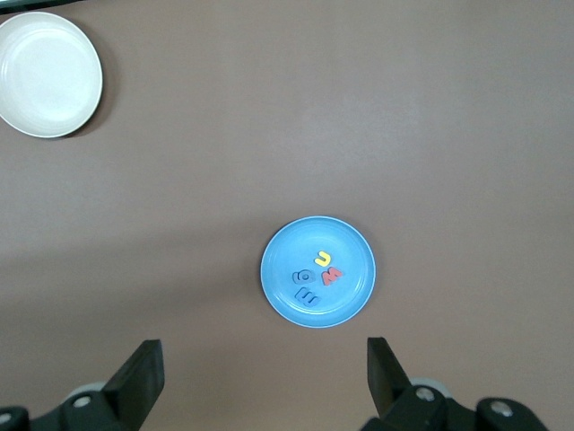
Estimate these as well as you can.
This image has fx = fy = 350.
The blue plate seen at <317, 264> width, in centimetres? Roughly 20 cm
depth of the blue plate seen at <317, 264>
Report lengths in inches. Roughly 24 in
